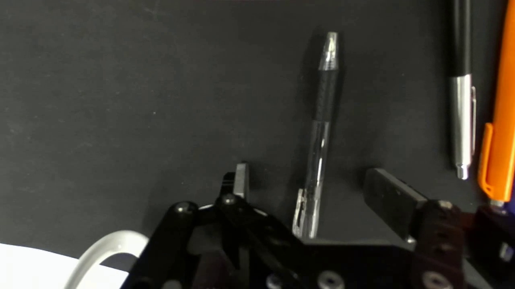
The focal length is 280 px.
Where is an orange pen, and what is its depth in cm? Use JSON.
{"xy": [497, 151], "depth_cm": 13.7}
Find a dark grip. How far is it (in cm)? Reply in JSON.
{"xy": [328, 80], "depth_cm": 13.0}
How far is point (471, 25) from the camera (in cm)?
11.4
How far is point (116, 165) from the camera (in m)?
0.16
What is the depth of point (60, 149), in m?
0.16
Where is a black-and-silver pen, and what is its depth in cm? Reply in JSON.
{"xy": [462, 88], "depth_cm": 12.5}
